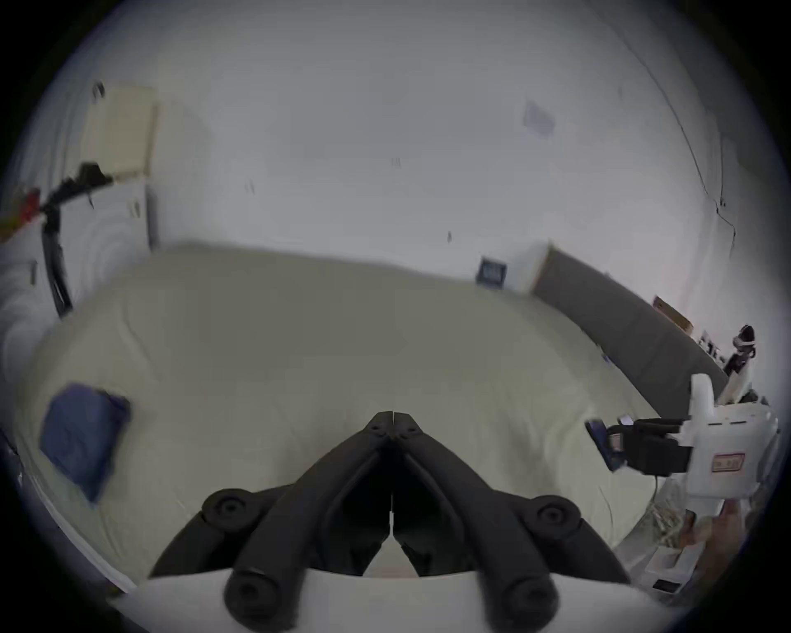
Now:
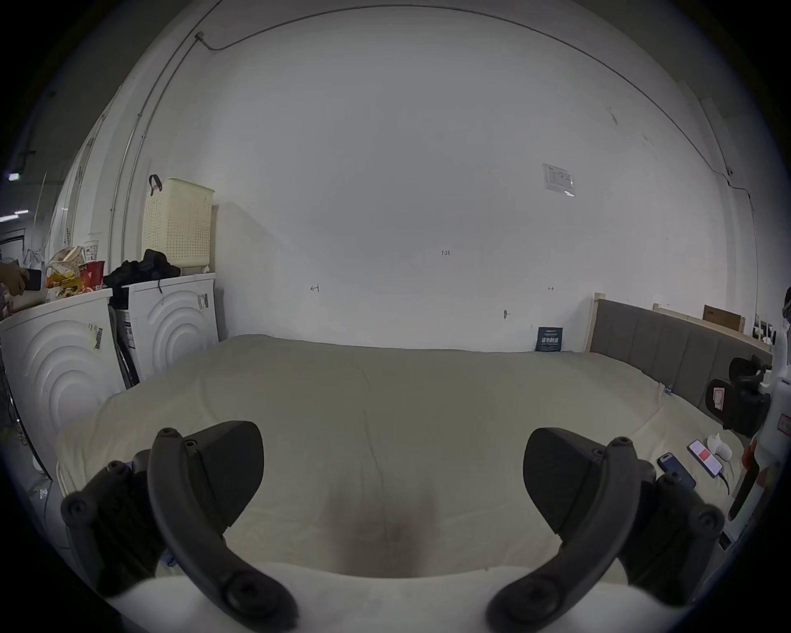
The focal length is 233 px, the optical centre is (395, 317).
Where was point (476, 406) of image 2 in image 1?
[397, 321]
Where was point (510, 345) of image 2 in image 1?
[449, 269]
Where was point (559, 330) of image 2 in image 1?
[503, 266]
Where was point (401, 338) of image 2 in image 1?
[335, 244]
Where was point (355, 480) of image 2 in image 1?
[250, 389]
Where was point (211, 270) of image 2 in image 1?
[145, 173]
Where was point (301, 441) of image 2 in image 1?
[204, 346]
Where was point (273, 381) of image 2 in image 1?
[190, 285]
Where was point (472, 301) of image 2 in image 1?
[416, 215]
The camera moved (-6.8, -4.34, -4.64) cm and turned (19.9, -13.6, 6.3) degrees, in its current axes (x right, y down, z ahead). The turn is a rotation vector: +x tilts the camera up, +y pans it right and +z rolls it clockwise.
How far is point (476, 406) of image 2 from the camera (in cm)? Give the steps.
Match in image 1: (397, 321)
Lens distortion: too large to triangulate
Depth ~ 60.5 cm
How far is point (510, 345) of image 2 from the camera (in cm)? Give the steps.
Match in image 1: (449, 269)
Lens distortion: too large to triangulate
Depth ~ 115.3 cm
